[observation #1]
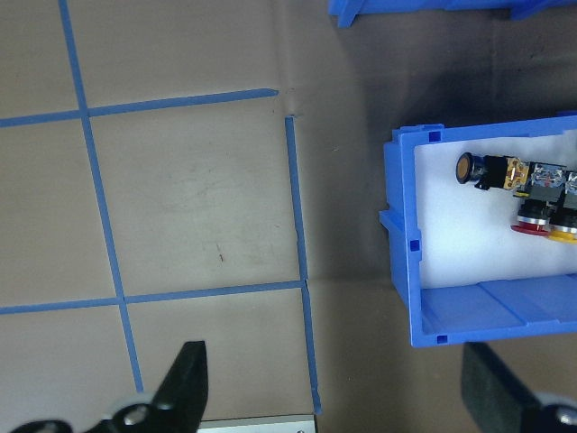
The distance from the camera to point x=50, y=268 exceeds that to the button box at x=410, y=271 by 16 centimeters.
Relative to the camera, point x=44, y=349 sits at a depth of 56 centimeters.
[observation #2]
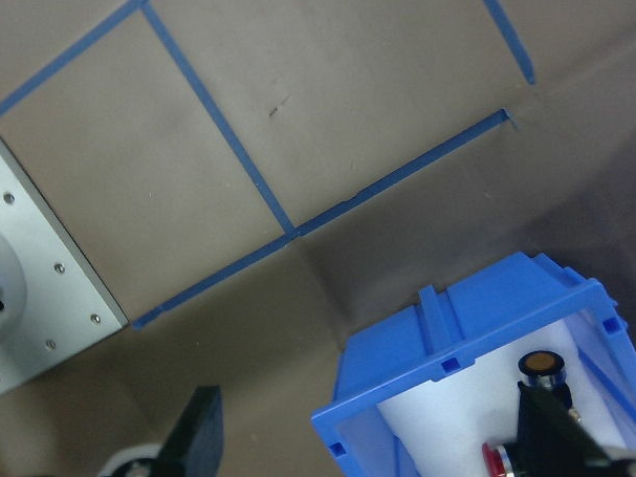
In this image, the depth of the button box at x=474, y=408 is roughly 43 centimeters.
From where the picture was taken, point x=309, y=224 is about 44 centimeters away.
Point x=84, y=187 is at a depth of 46 centimeters.
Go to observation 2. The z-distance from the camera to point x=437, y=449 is 44 centimeters.
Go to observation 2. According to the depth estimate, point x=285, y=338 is 47 centimeters from the camera.
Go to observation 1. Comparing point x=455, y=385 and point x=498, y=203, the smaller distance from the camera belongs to point x=498, y=203.
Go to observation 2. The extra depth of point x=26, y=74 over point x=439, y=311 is 7 centimeters.
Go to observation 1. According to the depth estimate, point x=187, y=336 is 55 centimeters from the camera.
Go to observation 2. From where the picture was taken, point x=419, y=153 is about 41 centimeters away.
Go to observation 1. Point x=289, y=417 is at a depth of 58 centimeters.
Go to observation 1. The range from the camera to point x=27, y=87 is 49 centimeters.
